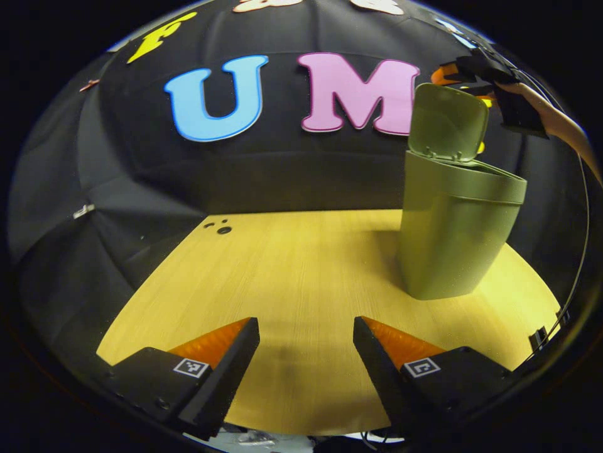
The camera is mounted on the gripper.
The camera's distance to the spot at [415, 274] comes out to 33 cm.
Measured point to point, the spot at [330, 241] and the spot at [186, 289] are 41 cm apart.
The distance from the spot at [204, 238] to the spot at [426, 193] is 64 cm.
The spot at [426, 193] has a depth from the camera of 27 cm.
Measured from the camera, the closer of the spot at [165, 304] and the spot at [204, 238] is the spot at [165, 304].
